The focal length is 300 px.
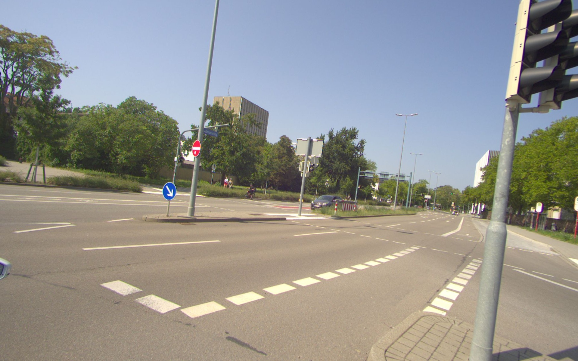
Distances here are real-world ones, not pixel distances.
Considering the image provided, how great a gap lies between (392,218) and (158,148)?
853 inches

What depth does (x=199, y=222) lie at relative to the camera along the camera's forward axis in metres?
10.4

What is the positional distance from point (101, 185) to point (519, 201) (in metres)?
73.3

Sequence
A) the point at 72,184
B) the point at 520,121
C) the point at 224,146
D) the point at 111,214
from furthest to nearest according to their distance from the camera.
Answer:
the point at 224,146, the point at 72,184, the point at 111,214, the point at 520,121

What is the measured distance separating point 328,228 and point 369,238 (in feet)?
6.58

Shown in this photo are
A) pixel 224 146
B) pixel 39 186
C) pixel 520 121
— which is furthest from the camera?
pixel 224 146

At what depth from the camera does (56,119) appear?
1838 cm

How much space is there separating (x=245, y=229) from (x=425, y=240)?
7.83 meters

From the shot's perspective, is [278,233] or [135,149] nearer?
[278,233]

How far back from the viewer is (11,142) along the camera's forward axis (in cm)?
4048

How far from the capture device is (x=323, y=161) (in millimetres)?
75935

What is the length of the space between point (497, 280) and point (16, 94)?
52661mm

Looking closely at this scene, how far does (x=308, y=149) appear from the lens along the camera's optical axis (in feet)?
57.9

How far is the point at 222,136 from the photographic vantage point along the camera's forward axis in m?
41.1

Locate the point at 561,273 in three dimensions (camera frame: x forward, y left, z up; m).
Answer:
(9.27, -8.47, -2.56)

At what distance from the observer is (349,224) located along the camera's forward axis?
1617 centimetres

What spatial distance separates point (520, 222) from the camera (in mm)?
60211

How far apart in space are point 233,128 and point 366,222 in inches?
1041

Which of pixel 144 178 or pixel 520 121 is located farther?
pixel 144 178

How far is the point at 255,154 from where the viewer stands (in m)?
44.9

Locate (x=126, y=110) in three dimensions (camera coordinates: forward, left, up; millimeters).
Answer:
(28392, 15629, 7168)

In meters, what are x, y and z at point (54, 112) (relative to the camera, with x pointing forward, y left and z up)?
(17.95, 14.25, 4.41)

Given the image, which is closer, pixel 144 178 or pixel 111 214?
pixel 111 214
